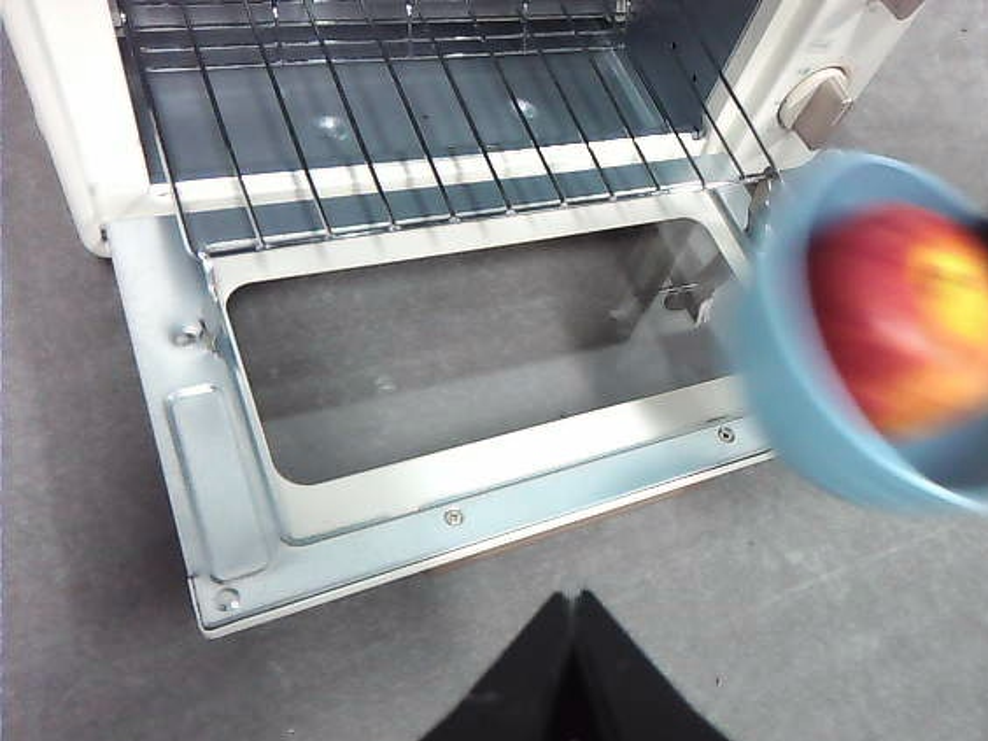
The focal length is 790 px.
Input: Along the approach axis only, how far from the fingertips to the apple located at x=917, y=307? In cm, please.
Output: 12.6
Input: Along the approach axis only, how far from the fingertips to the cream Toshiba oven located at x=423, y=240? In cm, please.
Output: 24.1
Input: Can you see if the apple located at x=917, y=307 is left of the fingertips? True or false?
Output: False
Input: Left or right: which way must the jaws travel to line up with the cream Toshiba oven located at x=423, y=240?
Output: left
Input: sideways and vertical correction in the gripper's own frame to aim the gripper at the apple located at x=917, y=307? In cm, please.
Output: right: 9.9, up: 2.0
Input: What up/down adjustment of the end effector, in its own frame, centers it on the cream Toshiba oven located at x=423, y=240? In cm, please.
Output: up: 2.4
